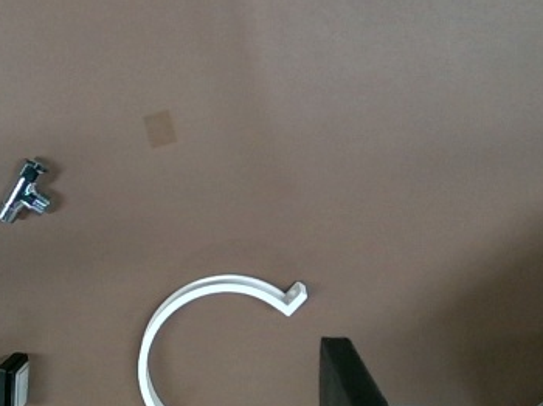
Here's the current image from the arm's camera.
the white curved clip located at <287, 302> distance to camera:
53.2 centimeters
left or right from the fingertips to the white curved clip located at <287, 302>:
Right
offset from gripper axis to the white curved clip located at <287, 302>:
10.2 centimeters to the right, 12.8 centimeters down
